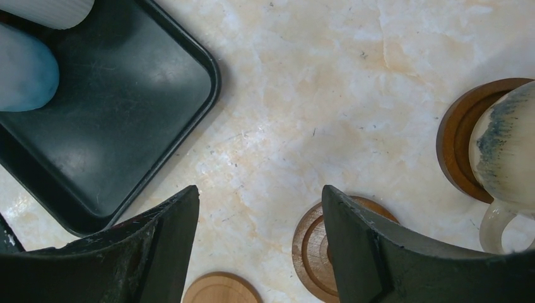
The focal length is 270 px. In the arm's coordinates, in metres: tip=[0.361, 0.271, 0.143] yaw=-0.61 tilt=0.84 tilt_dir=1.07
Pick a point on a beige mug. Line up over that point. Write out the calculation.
Beige mug: at (502, 139)
Going straight down, the gripper lands at: (278, 169)
Offset right in the picture ≈ 0.154 m
Offset up in the picture ≈ 0.029 m
Picture right, in the arm's axes = (cos(yaw), sin(yaw)) = (cos(-0.61), sin(-0.61)) = (0.820, -0.573)
Picture up, in the arm's axes = (-sin(yaw), cos(yaw)) = (0.573, 0.820)
Move = offset right · picture right + offset up · picture up = 0.154 · (0.820, -0.573) + 0.029 · (0.573, 0.820) = (0.143, -0.064) m
New position = tip + move = (0.361, 0.271) + (0.143, -0.064) = (0.504, 0.207) m
Distance to move = √(0.143² + (-0.064)²) = 0.157 m
Already lined up (within 0.02 m)? 0.157 ≥ 0.02, so no
